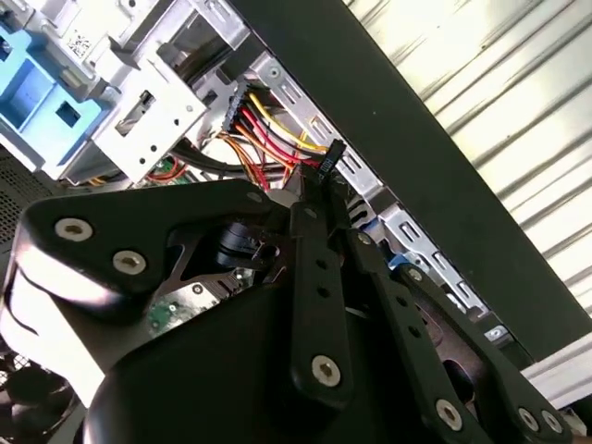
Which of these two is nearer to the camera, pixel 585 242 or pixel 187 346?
pixel 187 346

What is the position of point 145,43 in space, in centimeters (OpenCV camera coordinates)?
(-7.3, -8.7, 17.8)

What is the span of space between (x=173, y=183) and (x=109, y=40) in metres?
0.191

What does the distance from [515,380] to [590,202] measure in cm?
33.5

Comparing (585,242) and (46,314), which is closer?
(46,314)

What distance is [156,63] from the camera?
180 millimetres

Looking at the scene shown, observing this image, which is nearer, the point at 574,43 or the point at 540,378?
the point at 574,43

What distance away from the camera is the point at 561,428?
0.082 metres

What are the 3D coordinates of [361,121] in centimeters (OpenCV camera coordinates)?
(3.1, -4.5, 16.8)

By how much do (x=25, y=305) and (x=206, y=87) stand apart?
242mm

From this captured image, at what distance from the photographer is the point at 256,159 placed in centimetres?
30.0

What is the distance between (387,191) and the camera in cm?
18.2

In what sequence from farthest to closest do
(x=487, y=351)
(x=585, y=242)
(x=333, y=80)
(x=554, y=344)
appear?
1. (x=585, y=242)
2. (x=554, y=344)
3. (x=333, y=80)
4. (x=487, y=351)

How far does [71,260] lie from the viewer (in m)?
0.064

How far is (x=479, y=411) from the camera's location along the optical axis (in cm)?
8.8

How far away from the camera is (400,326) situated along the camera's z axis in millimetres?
83

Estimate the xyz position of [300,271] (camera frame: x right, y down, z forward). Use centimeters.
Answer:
(0.1, 1.2, 8.6)

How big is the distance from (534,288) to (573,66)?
0.741 ft

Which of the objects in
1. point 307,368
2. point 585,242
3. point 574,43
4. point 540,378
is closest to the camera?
point 307,368

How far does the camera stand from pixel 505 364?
94 mm

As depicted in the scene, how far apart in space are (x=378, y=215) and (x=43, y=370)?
0.368 m

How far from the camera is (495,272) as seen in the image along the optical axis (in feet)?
0.606

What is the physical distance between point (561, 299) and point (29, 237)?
8.78 inches
